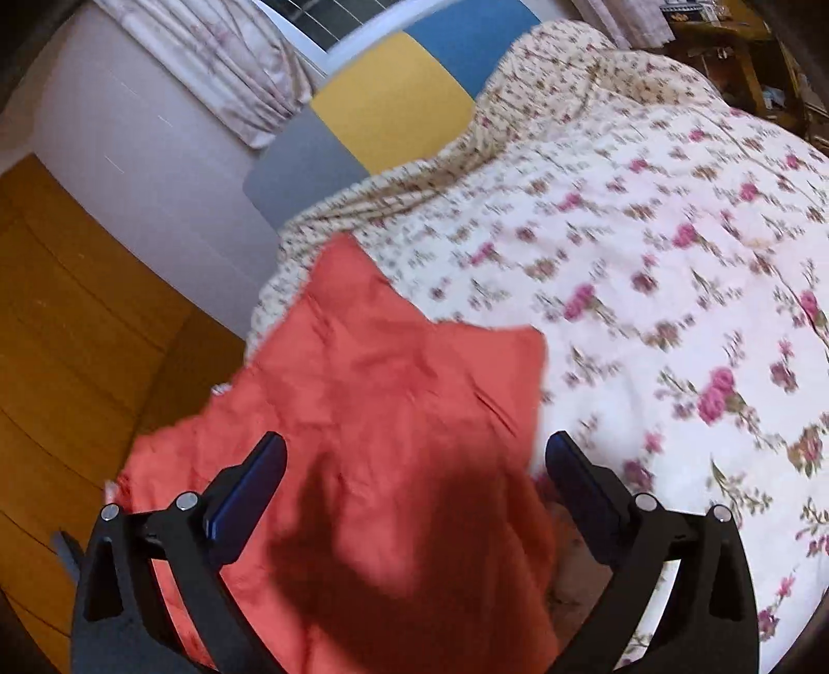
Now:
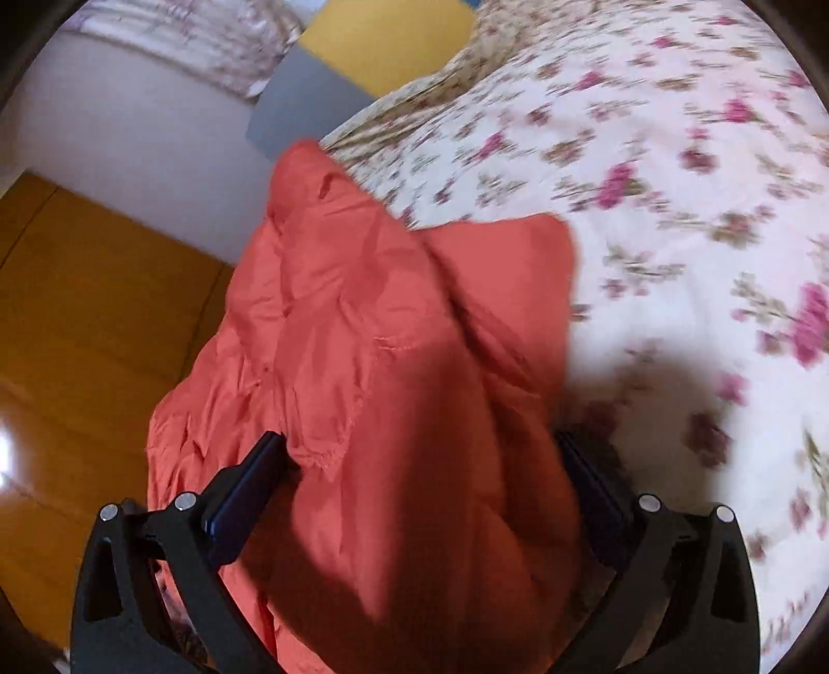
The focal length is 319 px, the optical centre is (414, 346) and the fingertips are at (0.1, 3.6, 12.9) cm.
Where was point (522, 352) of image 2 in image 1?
[509, 424]
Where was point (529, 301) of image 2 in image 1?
[515, 391]
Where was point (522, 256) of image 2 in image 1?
[513, 357]
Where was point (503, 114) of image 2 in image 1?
[496, 225]
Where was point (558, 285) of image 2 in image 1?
[534, 379]
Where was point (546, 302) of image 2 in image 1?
[526, 391]
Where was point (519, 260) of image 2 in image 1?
[512, 359]
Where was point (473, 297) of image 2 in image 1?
[476, 384]
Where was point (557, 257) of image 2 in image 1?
[535, 358]
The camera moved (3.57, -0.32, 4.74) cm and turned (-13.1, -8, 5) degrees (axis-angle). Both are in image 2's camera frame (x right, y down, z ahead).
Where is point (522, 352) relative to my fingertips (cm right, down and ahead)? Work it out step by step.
Match in image 1: (509, 424)
Lens distortion: too large to triangulate
Estimated depth ~ 11.5 cm
Right of the camera ~ 4.1 cm
Down from the camera ~ 0.2 cm
Offset = (right, down, depth) - fingertips = (4.1, 0.2, 11.5) - (0.1, 3.6, 12.9) = (4.0, -3.4, -1.4) cm
If I closed now, would that point be between the fingertips? no
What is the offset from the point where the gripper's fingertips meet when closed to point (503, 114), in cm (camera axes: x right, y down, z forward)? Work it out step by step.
Match in image 1: (496, 225)
Lens distortion: too large to triangulate
Estimated depth ~ 20.9 cm
Right of the camera ~ 7.5 cm
Down from the camera ~ -19.6 cm
Offset = (right, down, depth) - fingertips = (7.5, -19.6, 20.9) - (0.1, 3.6, 12.9) = (7.4, -23.2, 8.0) cm
If I closed now, would that point be between the fingertips? no
